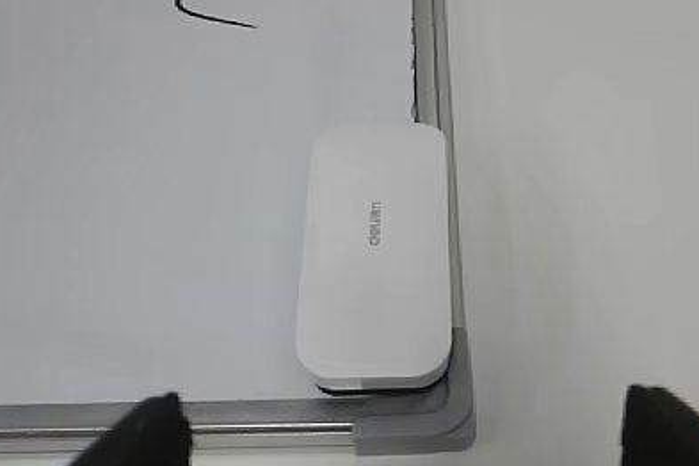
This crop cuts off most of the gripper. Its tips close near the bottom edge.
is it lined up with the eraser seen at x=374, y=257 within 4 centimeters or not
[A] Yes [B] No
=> [B]
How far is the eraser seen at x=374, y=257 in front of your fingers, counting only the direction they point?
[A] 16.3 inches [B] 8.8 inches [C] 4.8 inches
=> [B]
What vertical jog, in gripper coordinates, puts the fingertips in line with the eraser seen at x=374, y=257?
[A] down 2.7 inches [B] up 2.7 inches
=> [A]
